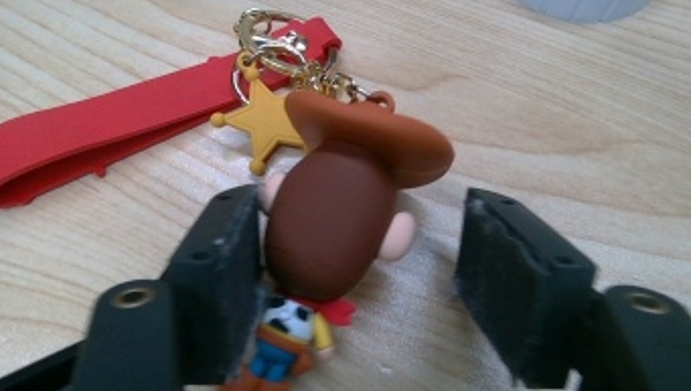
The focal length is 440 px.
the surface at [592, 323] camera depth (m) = 0.066
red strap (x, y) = [100, 136]
